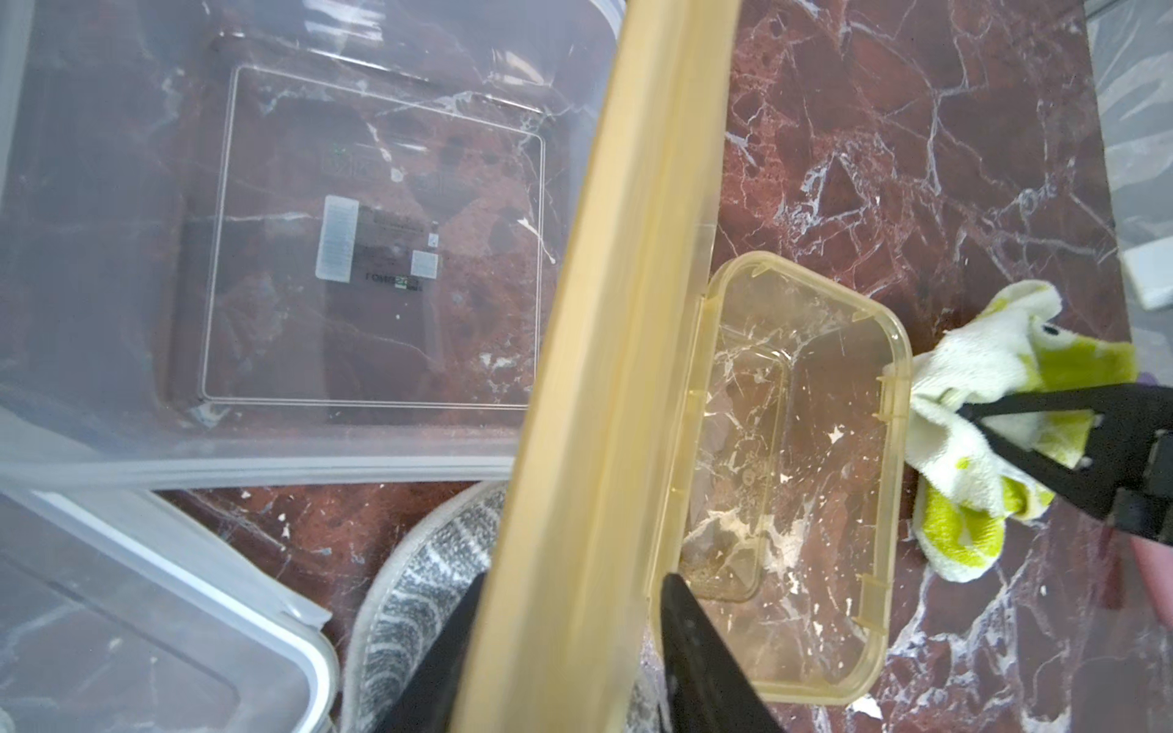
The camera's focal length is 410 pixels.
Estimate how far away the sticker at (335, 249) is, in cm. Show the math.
Physical size: about 3.5 cm
Edge pixels: (332, 280), (342, 197)
Size in the image = sqrt((342 - 332)^2 + (280 - 197)^2) = 84 px
Distance = focal length * physical size / size in the image = 410 * 3.5 / 84 = 17.1 cm
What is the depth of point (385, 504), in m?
0.178
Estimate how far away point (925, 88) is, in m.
0.329
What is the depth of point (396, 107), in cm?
19.3
